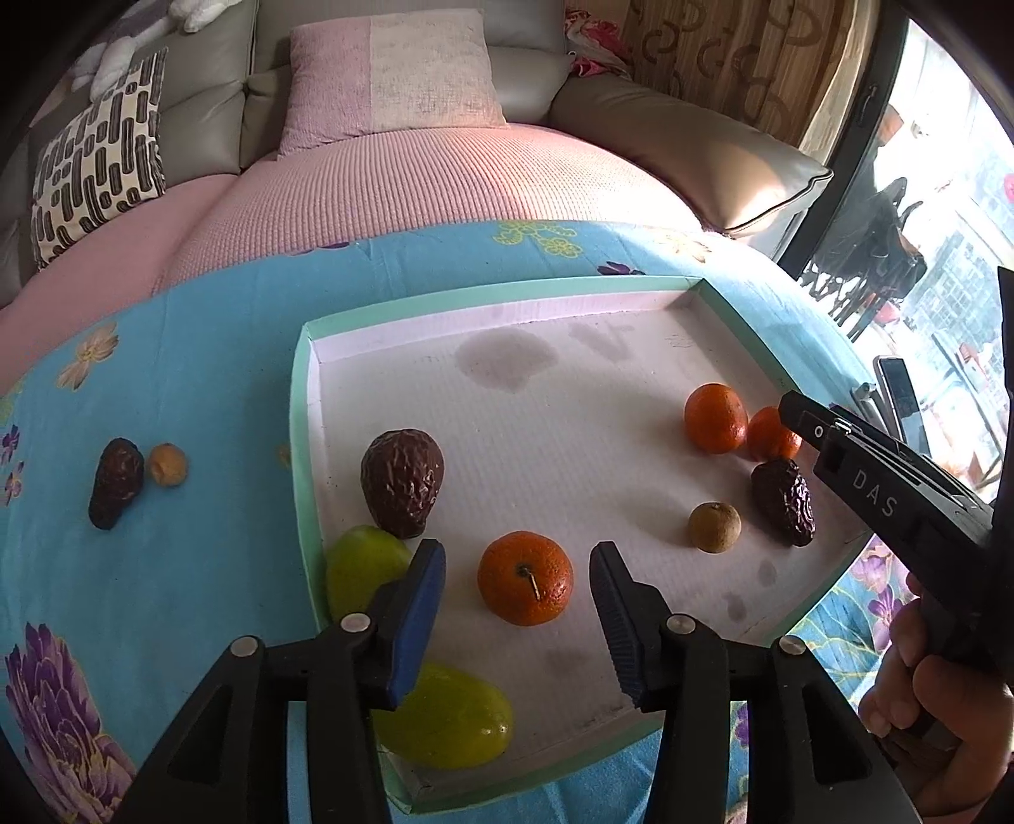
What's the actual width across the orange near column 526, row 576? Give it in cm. Roughly 3.5 cm
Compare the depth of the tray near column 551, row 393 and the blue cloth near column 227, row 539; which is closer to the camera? The blue cloth
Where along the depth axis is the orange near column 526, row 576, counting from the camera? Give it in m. Roughly 0.130 m
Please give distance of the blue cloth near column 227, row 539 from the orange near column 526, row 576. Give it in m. Roughly 0.143 m
